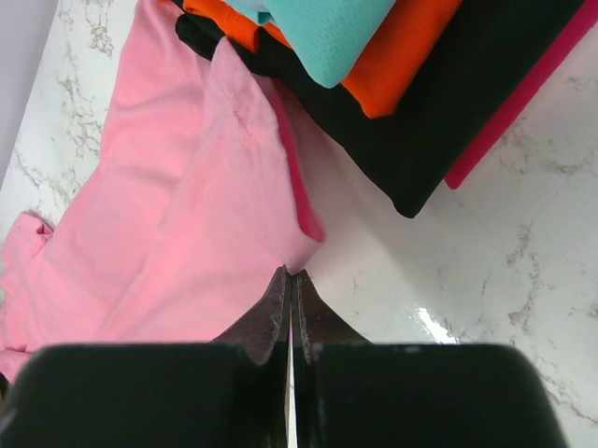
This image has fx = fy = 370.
Tell me: the spot at [123, 181] or the spot at [417, 24], which is nearer the camera?
Answer:
The spot at [417, 24].
The spot at [341, 329] vs the spot at [109, 31]: is the first one nearer the camera? (yes/no)
Answer:
Yes.
Could you estimate how far the spot at [90, 326] is from the camera in cm? Roughly is fine.
Answer:
About 37 cm.
What distance separates the spot at [107, 258] from the camera in cm? Roughly is fine.
Answer:
About 34 cm.
Depth reading at the spot at [122, 158] in cm? Roughly is fine.
Answer:
About 30 cm.
How far apart, point to point, are the spot at [109, 31] and the spot at [90, 326] in cm? Roughly is fine.
Answer:
About 29 cm.
